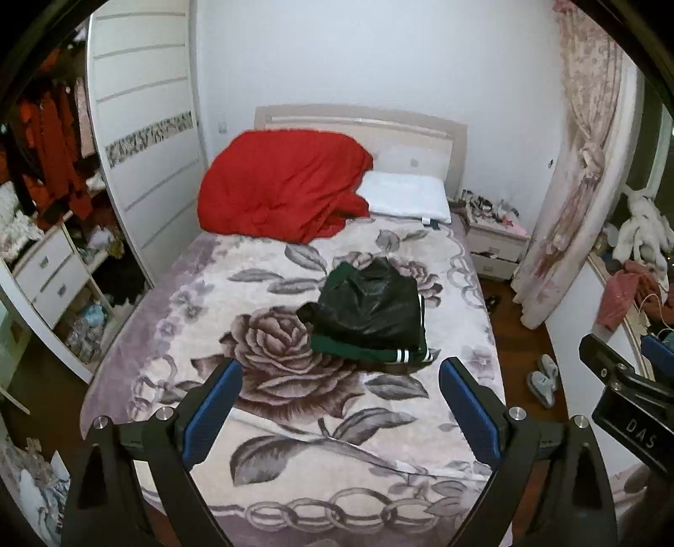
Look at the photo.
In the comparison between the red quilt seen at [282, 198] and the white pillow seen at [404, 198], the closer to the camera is the red quilt.
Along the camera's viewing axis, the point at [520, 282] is 124 centimetres out.
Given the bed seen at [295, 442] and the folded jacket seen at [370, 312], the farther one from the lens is the folded jacket.
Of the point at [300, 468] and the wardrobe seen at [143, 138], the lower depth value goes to the point at [300, 468].
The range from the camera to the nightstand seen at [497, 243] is 122 centimetres.
